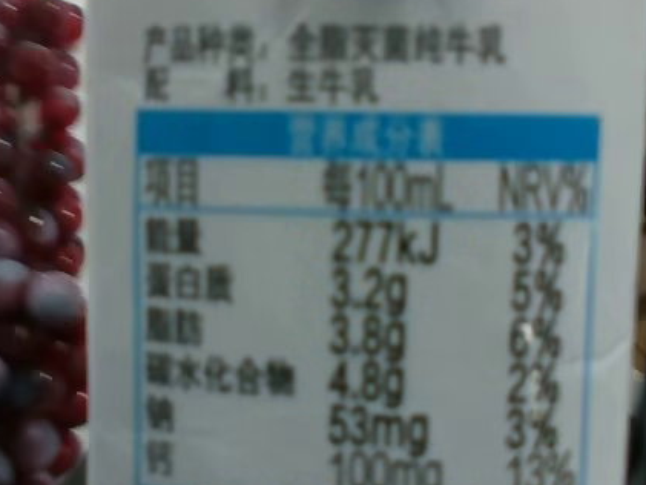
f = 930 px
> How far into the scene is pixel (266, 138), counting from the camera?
Roughly 2.7 inches
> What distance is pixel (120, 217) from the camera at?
Roughly 2.8 inches
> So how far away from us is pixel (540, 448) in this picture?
Roughly 2.8 inches
